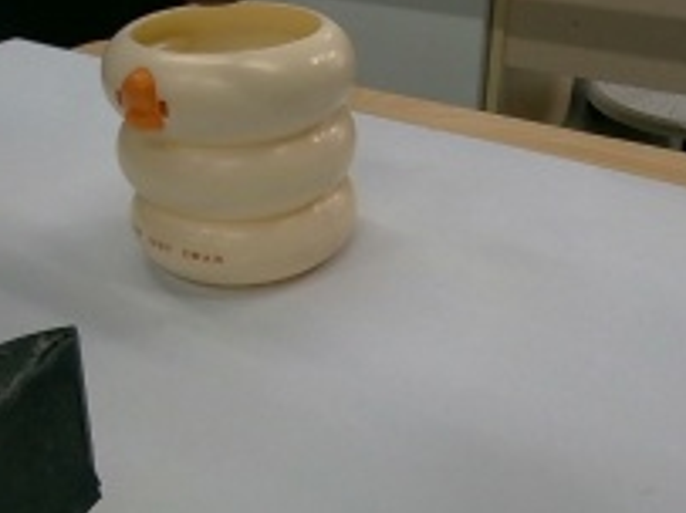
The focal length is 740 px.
<question>Pixel (251, 177) is how far from the camera?
(1) 28.8 cm
(2) 13.8 cm</question>
<answer>(1) 28.8 cm</answer>
<question>How do pixel (343, 362) and pixel (15, 281) compare, which is closer to the camera?
(1) pixel (343, 362)
(2) pixel (15, 281)</question>
<answer>(1) pixel (343, 362)</answer>
<question>I'm trying to figure out if pixel (508, 339) or pixel (55, 200) is closer to the camera. Which?
(1) pixel (55, 200)
(2) pixel (508, 339)</question>
<answer>(2) pixel (508, 339)</answer>
<question>depth from camera for pixel (579, 241)
(1) 53.2 cm
(2) 22.8 cm
(3) 34.8 cm
(4) 14.9 cm</question>
<answer>(3) 34.8 cm</answer>
<question>Determine whether pixel (55, 271) is positioned at a distance of less than 20 cm from the camera.
(1) Yes
(2) No</question>
<answer>(2) No</answer>
<question>What's the straight distance from pixel (15, 281) over to pixel (55, 271)?
(1) 3.2 cm
(2) 1.7 cm</question>
<answer>(2) 1.7 cm</answer>
<question>Not the pixel distance, the real one: how far is pixel (55, 200) from pixel (343, 362)?
(1) 20.4 cm
(2) 44.5 cm</question>
<answer>(1) 20.4 cm</answer>
